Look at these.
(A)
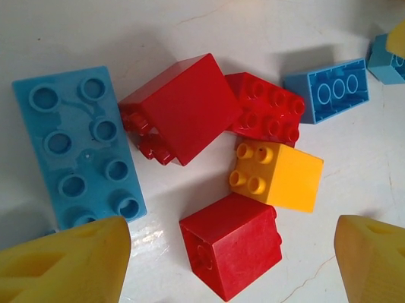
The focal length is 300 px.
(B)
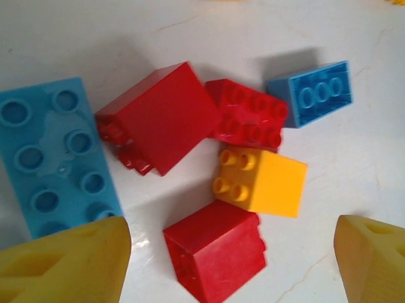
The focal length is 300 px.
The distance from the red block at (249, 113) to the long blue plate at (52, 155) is 95 mm.
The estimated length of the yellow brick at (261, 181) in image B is 50 mm.
